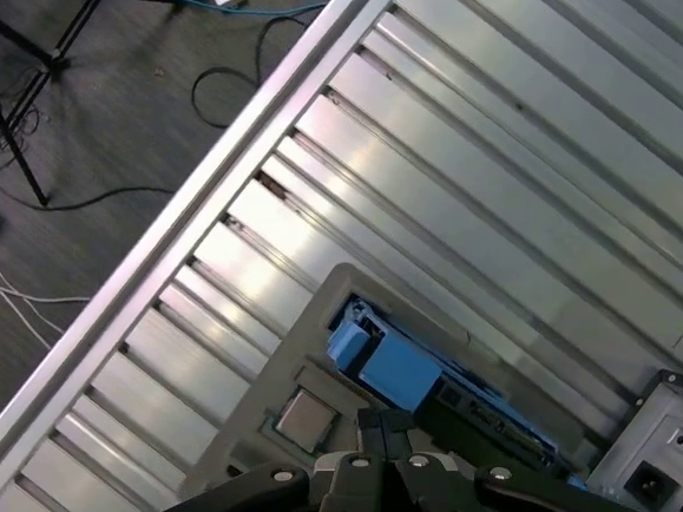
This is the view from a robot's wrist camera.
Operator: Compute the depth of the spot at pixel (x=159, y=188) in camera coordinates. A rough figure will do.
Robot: Approximately 119 cm.
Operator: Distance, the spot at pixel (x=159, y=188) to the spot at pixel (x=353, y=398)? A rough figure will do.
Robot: Approximately 102 cm.
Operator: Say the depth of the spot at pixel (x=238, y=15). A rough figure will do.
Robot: Approximately 119 cm.
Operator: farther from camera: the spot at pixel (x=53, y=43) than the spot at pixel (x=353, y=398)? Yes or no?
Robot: Yes.
